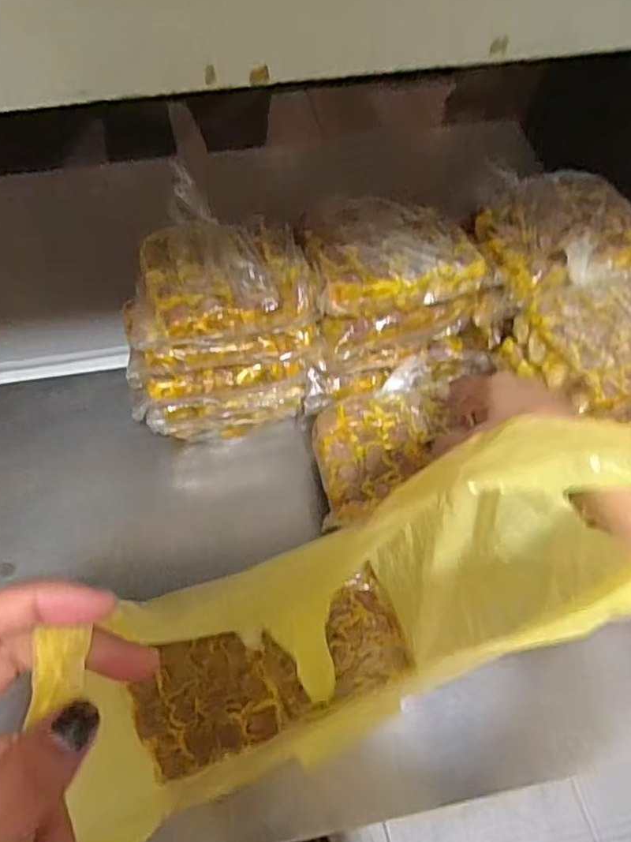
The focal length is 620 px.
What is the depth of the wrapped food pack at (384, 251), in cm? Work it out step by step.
Edges: (306, 257), (485, 258)
Real size ~ 15.6 cm
Size in the image = sqrt((485 - 306)**2 + (258 - 257)**2) = 179 px
Depth = focal length * real size / size in the image = 620 * 15.6 / 179 = 54.0 cm
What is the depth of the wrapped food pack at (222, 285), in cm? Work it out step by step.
Edges: (126, 311), (315, 295)
Real size ~ 16.3 cm
Size in the image = sqrt((315 - 126)**2 + (311 - 295)**2) = 190 px
Depth = focal length * real size / size in the image = 620 * 16.3 / 190 = 53.2 cm
